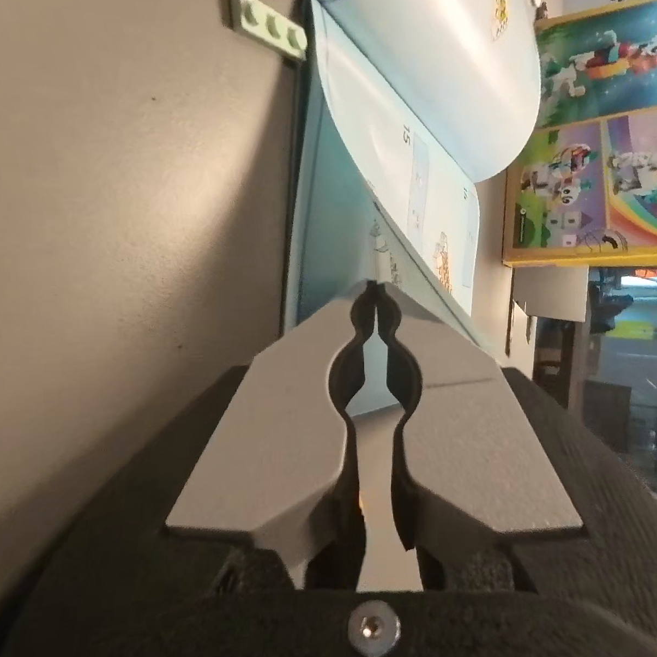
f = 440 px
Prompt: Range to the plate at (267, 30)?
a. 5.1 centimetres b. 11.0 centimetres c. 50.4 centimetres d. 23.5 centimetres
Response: b. 11.0 centimetres

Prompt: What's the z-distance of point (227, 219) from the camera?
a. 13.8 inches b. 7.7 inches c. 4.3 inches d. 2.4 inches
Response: c. 4.3 inches

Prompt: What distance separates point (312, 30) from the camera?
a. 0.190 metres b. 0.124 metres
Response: b. 0.124 metres

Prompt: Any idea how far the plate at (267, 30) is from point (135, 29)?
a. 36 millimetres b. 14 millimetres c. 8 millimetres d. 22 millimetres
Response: a. 36 millimetres

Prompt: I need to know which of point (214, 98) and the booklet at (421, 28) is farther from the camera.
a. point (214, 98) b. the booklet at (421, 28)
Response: b. the booklet at (421, 28)

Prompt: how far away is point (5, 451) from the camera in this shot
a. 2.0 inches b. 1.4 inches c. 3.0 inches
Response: c. 3.0 inches

